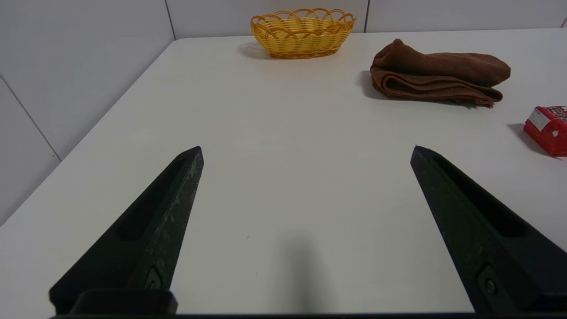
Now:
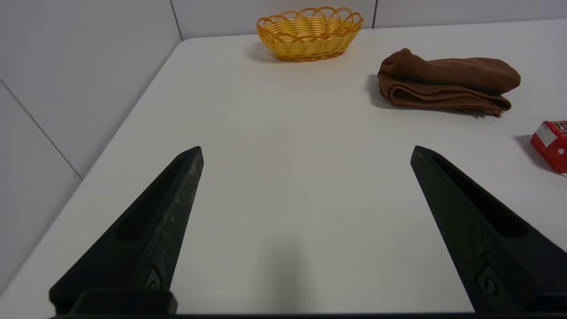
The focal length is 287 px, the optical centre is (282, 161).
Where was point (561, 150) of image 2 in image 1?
[555, 132]
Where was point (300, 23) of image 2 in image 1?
[293, 23]
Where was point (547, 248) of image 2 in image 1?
on the gripper
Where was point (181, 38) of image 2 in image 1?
[175, 37]
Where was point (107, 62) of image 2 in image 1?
[96, 49]
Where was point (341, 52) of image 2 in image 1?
[334, 51]
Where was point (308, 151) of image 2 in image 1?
[301, 137]
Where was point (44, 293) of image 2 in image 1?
[9, 274]
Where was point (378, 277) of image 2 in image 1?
[375, 255]
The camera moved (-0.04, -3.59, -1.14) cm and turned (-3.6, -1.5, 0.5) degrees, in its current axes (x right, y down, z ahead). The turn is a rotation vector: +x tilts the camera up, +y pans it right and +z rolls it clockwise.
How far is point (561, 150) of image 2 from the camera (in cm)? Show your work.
Match in image 1: (555, 132)
Lens distortion: small
With the camera's turn undone = (555, 132) rotated by (3.6, 1.5, -0.5) degrees = (572, 110)
Disparity in y = 110 - 150 = -40 px
Pixels from centre = 110 - 161 = -51 px
Depth = (focal length · move down - pixels from centre · move ahead) / disparity = (287 · (-3.59) - (-51) · (-1.14)) / (-40) = (-1030.33 - 58.14) / (-40) = -1088.47 / (-40) = 27.2 cm
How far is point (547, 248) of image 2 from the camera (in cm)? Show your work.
Match in image 1: it moves with the camera, so can't triangulate
Depth ≈ 7.1 cm
